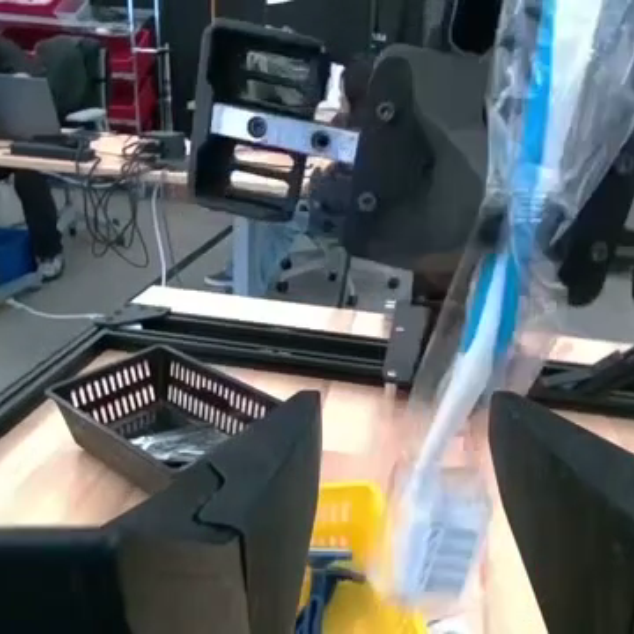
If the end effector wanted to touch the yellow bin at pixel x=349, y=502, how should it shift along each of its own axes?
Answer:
left 1.5 centimetres; down 17.6 centimetres; forward 20.5 centimetres
